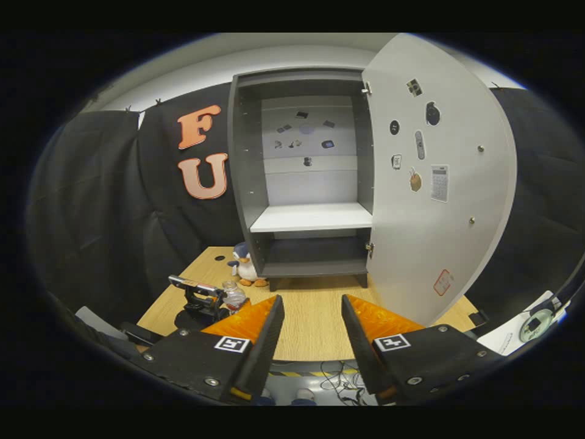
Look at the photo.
From the point at 323,303 to the grey cabinet at 309,216 it is 369 mm.
Going straight from the point at 267,236 to the point at 387,314 covers 787 mm.
The grey cabinet at 309,216 is at a depth of 700 mm.
In the real scene, the point at 363,145 and the point at 369,269 are separated by 508 mm, point to point.
The camera depth at the point at 363,145 is 619 mm.
